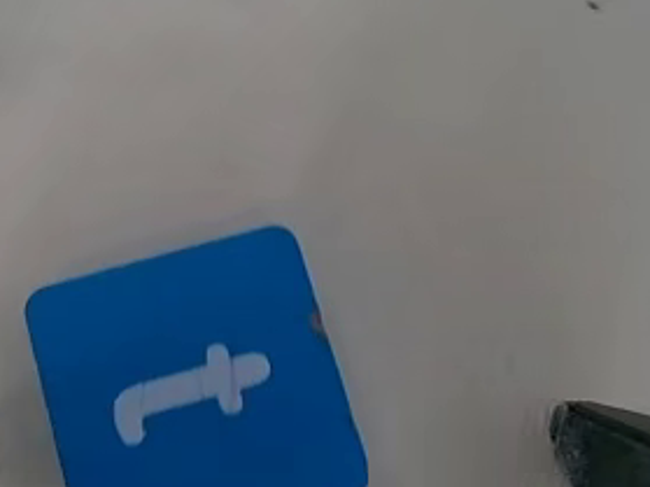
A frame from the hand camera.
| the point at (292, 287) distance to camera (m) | 0.102 |
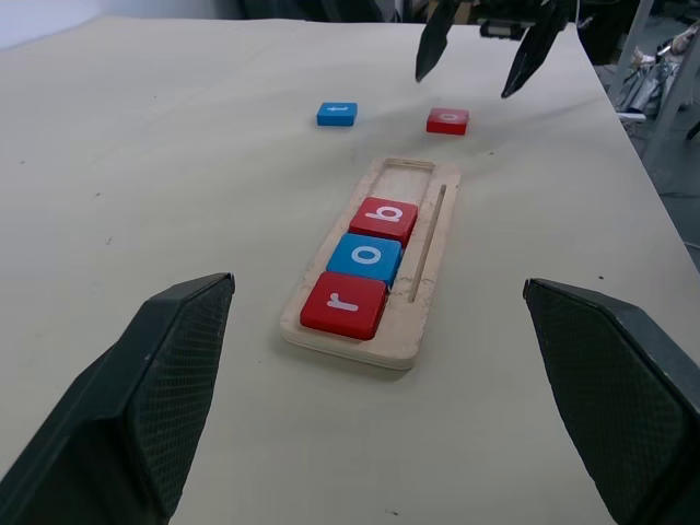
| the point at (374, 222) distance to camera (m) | 0.212 |
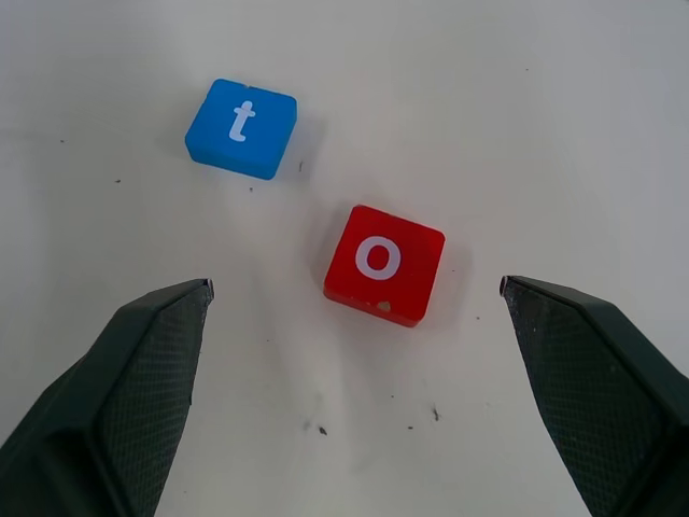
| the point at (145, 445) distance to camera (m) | 0.069 |
